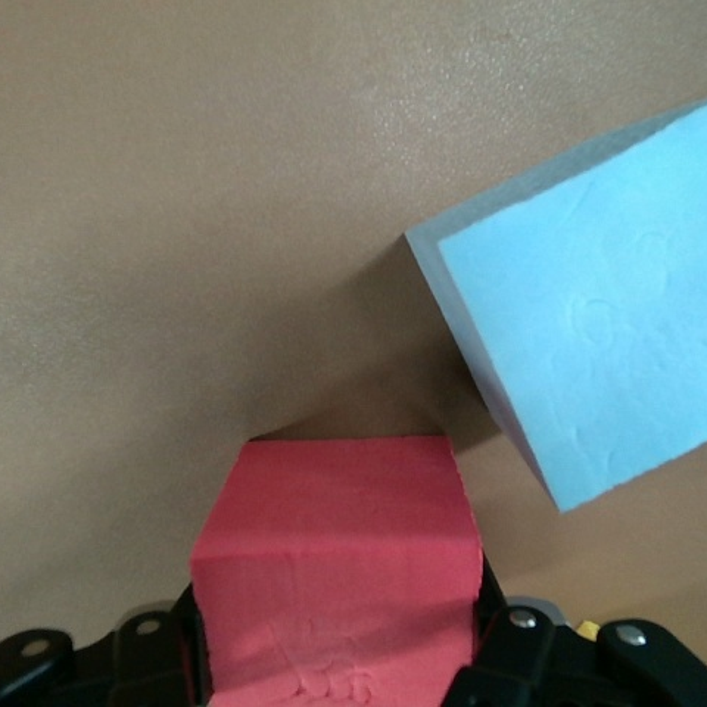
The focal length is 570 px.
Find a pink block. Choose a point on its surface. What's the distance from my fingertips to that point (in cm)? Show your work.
Where the fingertips would meet: pixel (348, 563), depth ≈ 16.4 cm
Pink block: pixel (335, 563), depth ≈ 11.4 cm
Forward = object depth - fingertip depth = 11.4 - 16.4 = -5.0 cm
Right of the fingertips ≈ 0.0 cm
Down from the fingertips ≈ -1.8 cm
Distance = √(forward² + right² + down²) = √((-5.0)² + 0.0² + (-1.8)²) = 5.3 cm
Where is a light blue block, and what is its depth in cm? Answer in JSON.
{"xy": [616, 287], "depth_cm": 10.5}
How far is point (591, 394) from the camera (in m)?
0.109
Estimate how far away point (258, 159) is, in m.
0.149
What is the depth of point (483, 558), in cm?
14.3
